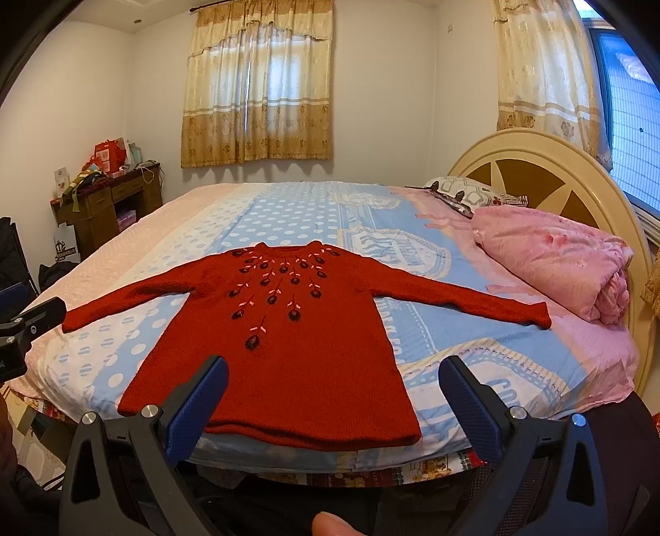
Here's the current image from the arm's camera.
Can you tell me which is farther away, the spot at pixel (x=281, y=195) or the spot at pixel (x=194, y=324)?
Answer:
The spot at pixel (x=281, y=195).
Camera-to-spot at pixel (x=425, y=97) range?
Answer:
About 1833 millimetres.
Give me the depth of the spot at pixel (x=258, y=123).
Answer:
About 1902 millimetres.
Tell me the distance from the camera to the spot at pixel (x=482, y=451).
Answer:
About 62 millimetres.
Quick one: the spot at pixel (x=156, y=113) nearer the lens than the spot at pixel (x=368, y=407)? Write 1 for yes and 0 for no.
Answer:
0
